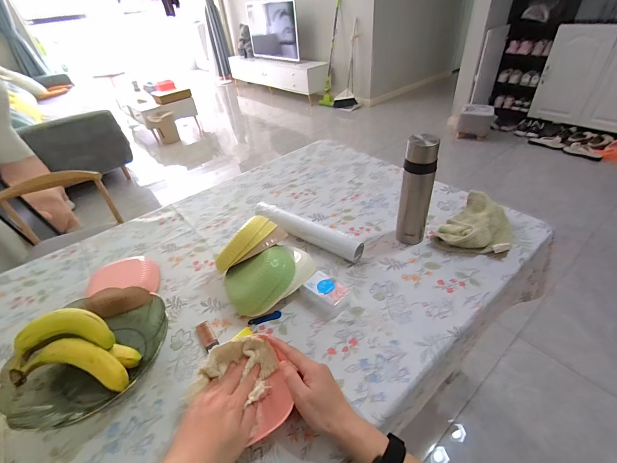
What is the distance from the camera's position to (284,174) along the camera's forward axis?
1.008 meters

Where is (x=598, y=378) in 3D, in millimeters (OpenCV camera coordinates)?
(1106, 561, 1144)

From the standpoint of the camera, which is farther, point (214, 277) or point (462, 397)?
point (462, 397)

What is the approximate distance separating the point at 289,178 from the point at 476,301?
0.647 m

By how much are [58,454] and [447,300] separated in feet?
2.154

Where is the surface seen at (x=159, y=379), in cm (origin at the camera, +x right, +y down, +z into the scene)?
(-24.5, 24.3, 49.2)

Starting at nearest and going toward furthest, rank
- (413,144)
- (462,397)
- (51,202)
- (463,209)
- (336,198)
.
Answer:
(413,144), (463,209), (336,198), (462,397), (51,202)

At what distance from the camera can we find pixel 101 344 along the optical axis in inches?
19.42

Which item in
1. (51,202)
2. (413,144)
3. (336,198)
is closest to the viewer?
(413,144)

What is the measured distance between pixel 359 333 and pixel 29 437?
518mm

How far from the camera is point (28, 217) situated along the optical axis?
1.642m

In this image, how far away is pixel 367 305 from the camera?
57.2 cm

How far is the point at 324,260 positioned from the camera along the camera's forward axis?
2.245 ft

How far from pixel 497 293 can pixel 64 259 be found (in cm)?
99.8

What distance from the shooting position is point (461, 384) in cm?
113.5

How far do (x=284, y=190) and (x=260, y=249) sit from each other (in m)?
0.378

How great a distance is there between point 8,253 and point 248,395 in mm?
1812

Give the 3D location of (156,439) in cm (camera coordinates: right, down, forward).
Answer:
(-21.6, 29.5, 42.7)

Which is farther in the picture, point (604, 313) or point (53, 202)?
point (53, 202)

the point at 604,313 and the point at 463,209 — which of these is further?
the point at 604,313

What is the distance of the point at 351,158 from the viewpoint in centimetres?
107.2

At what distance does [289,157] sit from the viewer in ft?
3.696

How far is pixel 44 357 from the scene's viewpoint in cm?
46.5
